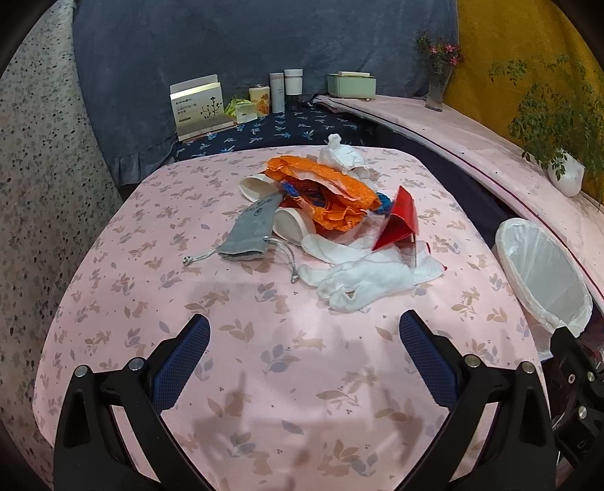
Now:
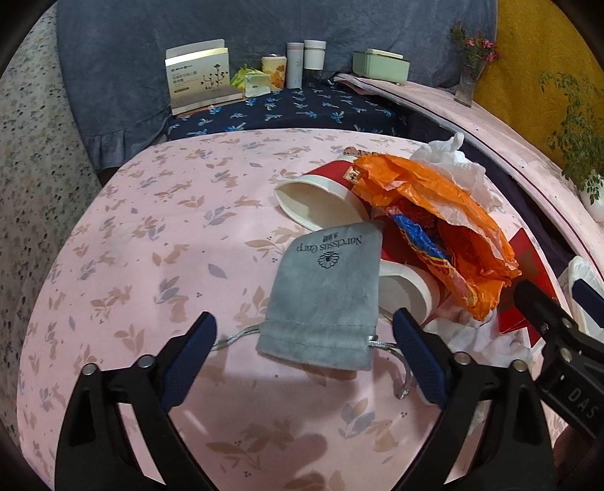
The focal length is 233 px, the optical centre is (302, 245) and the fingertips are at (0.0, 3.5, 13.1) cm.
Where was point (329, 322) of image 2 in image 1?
[250, 234]
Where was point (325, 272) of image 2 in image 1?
[255, 217]
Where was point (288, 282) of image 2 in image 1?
[239, 225]
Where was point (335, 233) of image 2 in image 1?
[263, 200]
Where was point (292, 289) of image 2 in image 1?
[239, 228]
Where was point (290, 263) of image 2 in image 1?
[241, 218]
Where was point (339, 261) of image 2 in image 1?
[261, 211]
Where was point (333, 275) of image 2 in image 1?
[258, 217]
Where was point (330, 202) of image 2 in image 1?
[266, 187]
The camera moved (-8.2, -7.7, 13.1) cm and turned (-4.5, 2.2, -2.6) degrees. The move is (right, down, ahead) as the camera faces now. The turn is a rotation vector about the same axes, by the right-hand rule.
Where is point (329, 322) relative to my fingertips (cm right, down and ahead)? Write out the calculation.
In image 1: (250, 234)
Lens distortion: small
Without the rotation = (250, 234) rotated by (4.5, -2.2, 2.6) degrees = (241, 213)
Shift in y = 213 - 322 = -109 px
Pixels from centre = 213 - 245 = -32 px
Depth = (focal length × move down - pixels from centre × move ahead) / shift = (233 × (-7.7) - (-32) × 13.1) / (-109) = (-1794.1 - (-419.2)) / (-109) = -1374.9 / (-109) = 12.6 cm
Right of the camera ≈ 1.5 cm
Down from the camera ≈ 4.4 cm
Offset = (right, down, depth) - fingertips = (1.5, 4.4, 12.6) - (0.0, 3.5, 13.1) = (1.5, 0.9, -0.5) cm
Would the fingertips close on that exact spot? yes
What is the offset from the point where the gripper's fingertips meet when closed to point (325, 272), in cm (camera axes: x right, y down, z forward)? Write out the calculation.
In image 1: (255, 217)
Lens distortion: small
Without the rotation = (255, 217) rotated by (4.5, -2.2, 2.6) degrees = (247, 196)
Shift in x = 247 - 325 = -78 px
Pixels from centre = 247 - 302 = -55 px
Depth = (focal length × move right - pixels from centre × move ahead) / shift = (233 × (-8.2) - (-55) × 13.1) / (-78) = (-1910.6 - (-720.5)) / (-78) = -1190.1 / (-78) = 15.3 cm
Right of the camera = (x - centre x) × depth / focal length = (325 - 302) × 15.3 / 233 = 1.5 cm
Down from the camera = (y - centre y) × depth / focal length = (272 - 245) × 15.3 / 233 = 1.8 cm
Offset = (right, down, depth) - fingertips = (1.5, 1.8, 15.3) - (0.0, 3.5, 13.1) = (1.5, -1.7, 2.2) cm
Would the fingertips close on that exact spot? no
